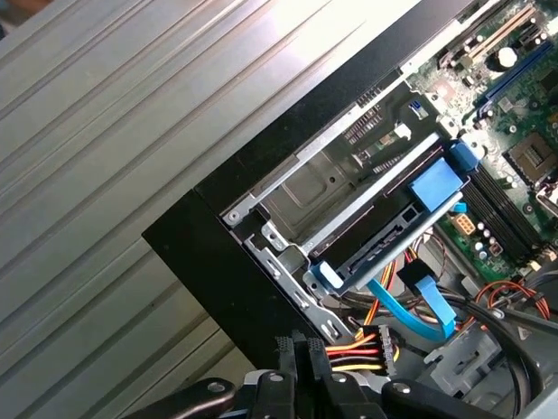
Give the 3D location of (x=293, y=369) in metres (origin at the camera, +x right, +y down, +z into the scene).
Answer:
(0.005, 0.052, 0.115)

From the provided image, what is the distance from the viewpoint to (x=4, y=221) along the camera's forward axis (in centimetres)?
34.1

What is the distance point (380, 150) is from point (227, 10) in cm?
21.7

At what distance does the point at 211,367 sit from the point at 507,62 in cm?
42.1

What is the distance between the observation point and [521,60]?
1.182 ft

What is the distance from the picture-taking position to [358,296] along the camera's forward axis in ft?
0.925

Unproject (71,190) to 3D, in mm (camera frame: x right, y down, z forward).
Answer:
(-203, -18, 347)

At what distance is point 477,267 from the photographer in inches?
13.79

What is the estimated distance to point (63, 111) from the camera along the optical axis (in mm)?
349

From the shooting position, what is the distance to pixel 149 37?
35.8cm

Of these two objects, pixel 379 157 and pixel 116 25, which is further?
pixel 116 25

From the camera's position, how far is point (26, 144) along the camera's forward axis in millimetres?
345

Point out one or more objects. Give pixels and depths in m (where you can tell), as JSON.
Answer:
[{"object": "cable plug", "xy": [384, 349]}, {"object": "disk", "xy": [395, 218], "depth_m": 0.207}]

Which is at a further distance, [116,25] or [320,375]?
[116,25]

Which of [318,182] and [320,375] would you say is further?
[318,182]

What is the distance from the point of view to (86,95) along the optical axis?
35.1 cm

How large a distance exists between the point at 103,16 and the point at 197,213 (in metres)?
0.294

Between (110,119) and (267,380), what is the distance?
328mm
